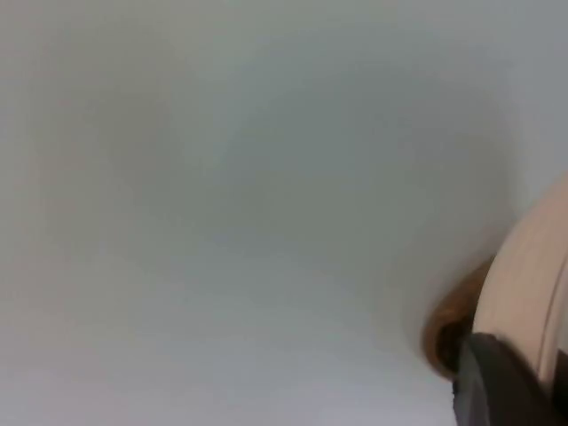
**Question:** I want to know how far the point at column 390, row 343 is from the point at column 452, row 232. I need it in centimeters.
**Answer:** 6.6cm

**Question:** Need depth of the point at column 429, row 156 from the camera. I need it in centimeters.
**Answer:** 28.4cm

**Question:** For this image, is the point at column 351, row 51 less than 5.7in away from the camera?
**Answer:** no

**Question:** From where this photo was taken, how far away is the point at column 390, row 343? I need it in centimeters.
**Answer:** 27.4cm

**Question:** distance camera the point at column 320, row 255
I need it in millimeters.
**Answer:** 273mm

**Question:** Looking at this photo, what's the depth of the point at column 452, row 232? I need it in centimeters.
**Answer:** 28.2cm

